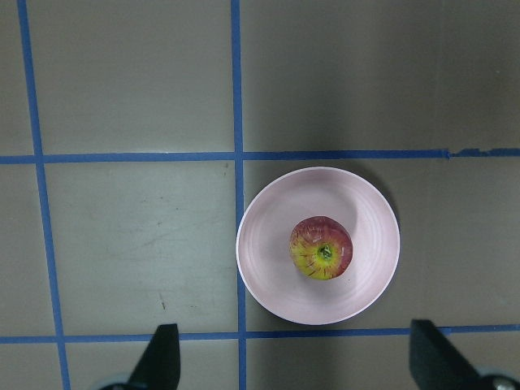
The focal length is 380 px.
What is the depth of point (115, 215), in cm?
47.2
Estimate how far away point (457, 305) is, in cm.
50.5
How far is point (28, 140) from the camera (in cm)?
45.2
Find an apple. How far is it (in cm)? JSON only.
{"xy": [320, 244], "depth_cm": 40.9}
